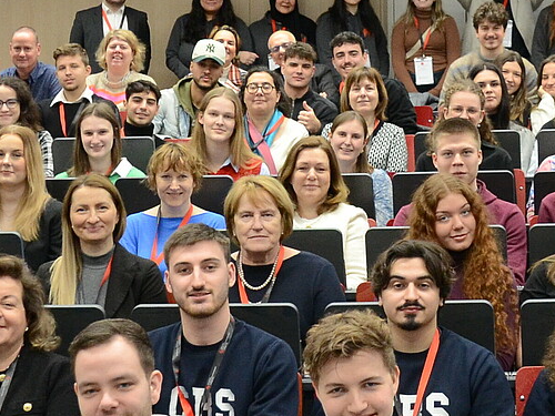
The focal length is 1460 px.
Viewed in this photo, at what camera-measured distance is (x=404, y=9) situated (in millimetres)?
10359

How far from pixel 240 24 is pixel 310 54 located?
3.12m

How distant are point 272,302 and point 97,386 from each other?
58.2 inches

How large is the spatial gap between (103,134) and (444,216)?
1830mm

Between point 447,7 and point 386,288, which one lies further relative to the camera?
point 447,7

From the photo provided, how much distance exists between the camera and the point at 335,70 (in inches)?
314

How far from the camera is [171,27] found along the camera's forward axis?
10.6 meters

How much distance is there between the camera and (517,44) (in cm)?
954

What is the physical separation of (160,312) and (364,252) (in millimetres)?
1119

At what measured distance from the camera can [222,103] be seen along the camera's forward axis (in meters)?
5.92

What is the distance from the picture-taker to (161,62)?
34.8 feet

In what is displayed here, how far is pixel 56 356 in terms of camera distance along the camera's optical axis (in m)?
3.68

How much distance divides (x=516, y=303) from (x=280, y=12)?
580cm

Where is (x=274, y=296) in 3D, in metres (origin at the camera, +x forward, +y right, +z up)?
(4.26, 0.00, -0.25)

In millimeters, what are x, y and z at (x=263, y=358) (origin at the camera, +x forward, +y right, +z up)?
(3553, -27, -361)

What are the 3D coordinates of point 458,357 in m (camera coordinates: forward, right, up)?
(3.46, 0.43, -0.36)

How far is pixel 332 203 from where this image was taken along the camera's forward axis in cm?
505

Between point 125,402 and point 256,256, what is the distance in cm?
153

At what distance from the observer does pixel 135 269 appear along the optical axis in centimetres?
440
